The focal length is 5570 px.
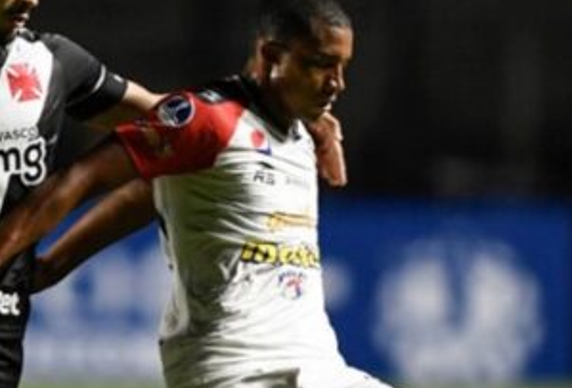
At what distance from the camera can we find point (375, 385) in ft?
51.8

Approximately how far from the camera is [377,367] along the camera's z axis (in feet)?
159

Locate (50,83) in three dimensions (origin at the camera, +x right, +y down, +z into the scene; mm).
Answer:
(-683, -322, 16170)

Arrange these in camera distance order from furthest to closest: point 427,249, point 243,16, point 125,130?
point 243,16 > point 427,249 > point 125,130

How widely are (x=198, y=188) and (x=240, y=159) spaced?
165 millimetres

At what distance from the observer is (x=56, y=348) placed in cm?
4858

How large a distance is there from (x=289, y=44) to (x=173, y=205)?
2.03 feet

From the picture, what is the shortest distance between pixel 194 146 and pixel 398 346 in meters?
33.3

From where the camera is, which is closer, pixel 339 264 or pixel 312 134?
pixel 312 134

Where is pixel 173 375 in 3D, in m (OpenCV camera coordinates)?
(-0.32, 0.51, 15.74)

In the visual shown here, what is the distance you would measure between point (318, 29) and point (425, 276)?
33553 mm

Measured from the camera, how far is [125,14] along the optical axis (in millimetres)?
57459

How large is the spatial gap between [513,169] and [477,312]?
23.2 ft

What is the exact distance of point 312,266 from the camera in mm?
16050

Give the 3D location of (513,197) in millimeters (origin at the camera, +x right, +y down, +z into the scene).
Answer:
(2247, 38, 55063)

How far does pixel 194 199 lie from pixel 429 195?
39.8 meters

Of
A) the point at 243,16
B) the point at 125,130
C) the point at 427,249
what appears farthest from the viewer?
the point at 243,16

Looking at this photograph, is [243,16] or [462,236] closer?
[462,236]

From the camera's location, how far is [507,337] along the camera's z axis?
1937 inches

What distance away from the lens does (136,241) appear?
157 feet

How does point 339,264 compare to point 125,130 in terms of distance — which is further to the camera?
point 339,264

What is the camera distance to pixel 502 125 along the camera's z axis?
56.6 m

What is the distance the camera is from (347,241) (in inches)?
1931
